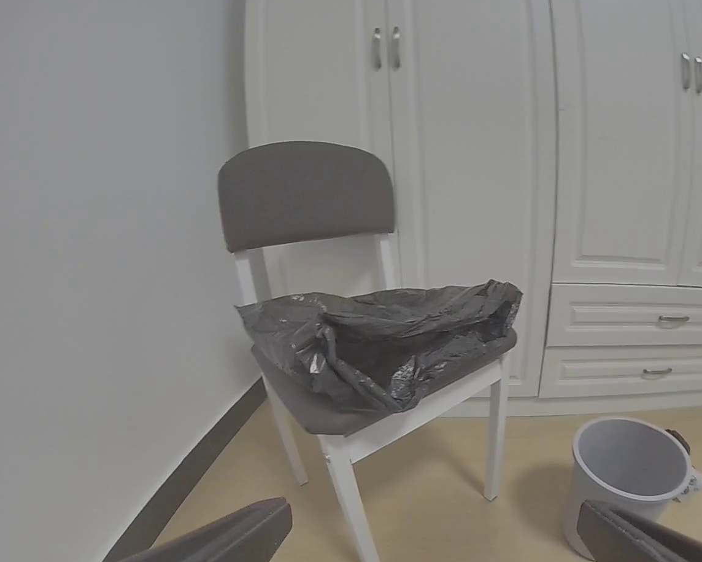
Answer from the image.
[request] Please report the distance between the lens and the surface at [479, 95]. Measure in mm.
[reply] Close to 687 millimeters.
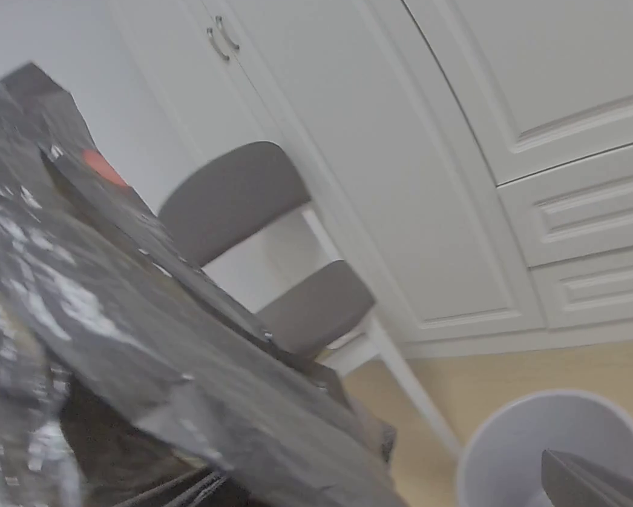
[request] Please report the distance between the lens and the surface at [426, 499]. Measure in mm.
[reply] Close to 491 millimeters.
